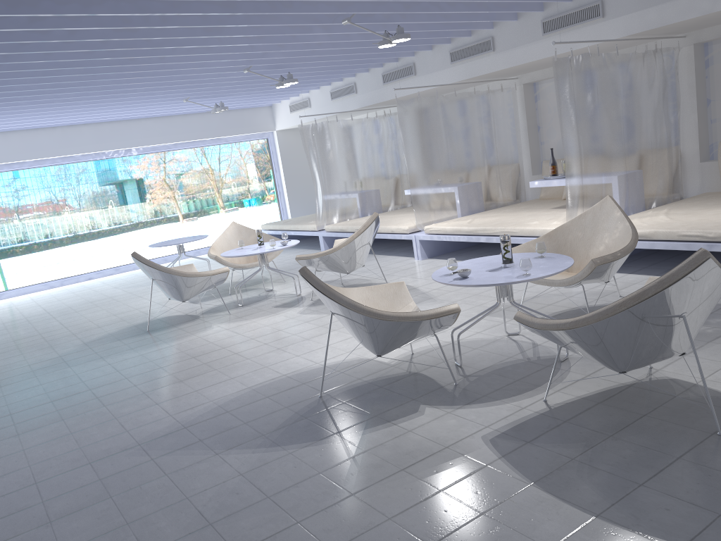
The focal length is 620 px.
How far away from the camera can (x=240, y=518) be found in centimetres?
244

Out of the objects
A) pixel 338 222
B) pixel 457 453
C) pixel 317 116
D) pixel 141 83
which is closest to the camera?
pixel 457 453

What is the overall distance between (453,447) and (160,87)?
6508 millimetres

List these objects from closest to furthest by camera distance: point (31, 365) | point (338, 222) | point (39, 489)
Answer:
point (39, 489), point (31, 365), point (338, 222)

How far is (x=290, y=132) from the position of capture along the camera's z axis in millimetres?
11881

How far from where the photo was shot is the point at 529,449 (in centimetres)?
261

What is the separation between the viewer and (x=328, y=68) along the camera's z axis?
8227 mm

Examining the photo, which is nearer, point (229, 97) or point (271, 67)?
point (271, 67)

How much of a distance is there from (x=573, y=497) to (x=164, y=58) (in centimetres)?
543

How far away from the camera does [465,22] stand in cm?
673

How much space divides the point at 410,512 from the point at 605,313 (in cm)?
109

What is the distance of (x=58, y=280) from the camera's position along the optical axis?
9941mm

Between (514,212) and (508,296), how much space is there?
3703 mm

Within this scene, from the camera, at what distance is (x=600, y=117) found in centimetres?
562

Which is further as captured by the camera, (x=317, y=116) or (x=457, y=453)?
(x=317, y=116)

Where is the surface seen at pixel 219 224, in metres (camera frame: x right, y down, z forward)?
(-2.95, -0.97, 13.07)

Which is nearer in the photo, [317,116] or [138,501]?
[138,501]

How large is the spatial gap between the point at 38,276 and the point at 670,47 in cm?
1046

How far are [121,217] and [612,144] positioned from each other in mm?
9302

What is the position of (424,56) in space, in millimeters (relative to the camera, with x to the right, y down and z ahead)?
(823, -2729, 7975)

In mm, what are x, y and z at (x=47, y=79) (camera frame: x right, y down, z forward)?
(-3053, -1858, 6091)

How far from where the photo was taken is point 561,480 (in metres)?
2.35

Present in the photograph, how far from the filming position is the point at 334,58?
746 centimetres
